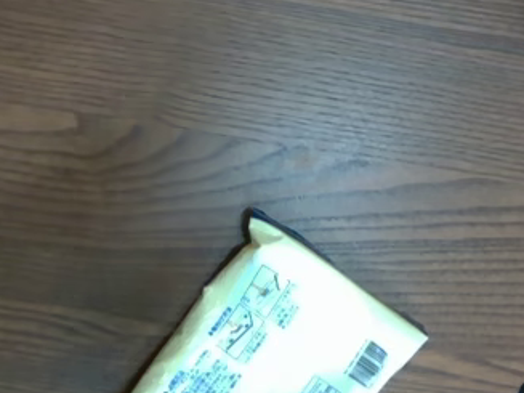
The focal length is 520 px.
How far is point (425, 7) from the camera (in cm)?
33.7
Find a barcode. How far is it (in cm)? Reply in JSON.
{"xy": [367, 366], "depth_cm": 30.9}
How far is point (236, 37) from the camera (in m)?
0.332
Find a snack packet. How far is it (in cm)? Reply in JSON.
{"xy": [286, 350], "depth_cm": 31.8}
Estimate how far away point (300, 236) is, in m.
0.343
